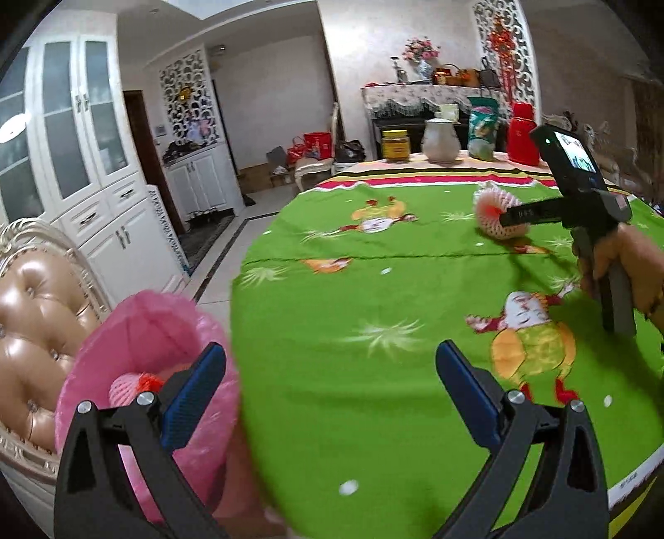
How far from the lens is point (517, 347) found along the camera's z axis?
174mm

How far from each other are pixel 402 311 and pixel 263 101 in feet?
13.674

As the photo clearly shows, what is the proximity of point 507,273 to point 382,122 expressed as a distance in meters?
2.319

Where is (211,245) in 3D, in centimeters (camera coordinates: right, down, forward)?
(-124.8, -28.6, 245.0)

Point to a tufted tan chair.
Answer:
(37, 328)

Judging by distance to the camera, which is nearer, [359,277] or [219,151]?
[359,277]

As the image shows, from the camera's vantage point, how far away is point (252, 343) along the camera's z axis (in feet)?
0.788

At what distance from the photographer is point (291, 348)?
229 millimetres

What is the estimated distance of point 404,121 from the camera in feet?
6.669

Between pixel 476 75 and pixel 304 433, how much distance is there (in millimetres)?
3050

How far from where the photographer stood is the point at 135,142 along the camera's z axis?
6.960 feet

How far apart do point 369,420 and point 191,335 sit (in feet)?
0.662

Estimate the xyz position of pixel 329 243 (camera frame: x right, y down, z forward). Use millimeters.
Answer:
(-3, -43, 377)

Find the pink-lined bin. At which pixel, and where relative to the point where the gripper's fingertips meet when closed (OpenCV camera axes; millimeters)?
(137, 332), offset (-245, 41, 119)

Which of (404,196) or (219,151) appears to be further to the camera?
(219,151)

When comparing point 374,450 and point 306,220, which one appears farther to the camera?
point 306,220

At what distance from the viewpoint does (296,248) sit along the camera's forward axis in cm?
38.0

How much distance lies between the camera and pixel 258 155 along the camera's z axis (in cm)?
373.6

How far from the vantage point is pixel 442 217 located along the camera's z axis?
0.397 m
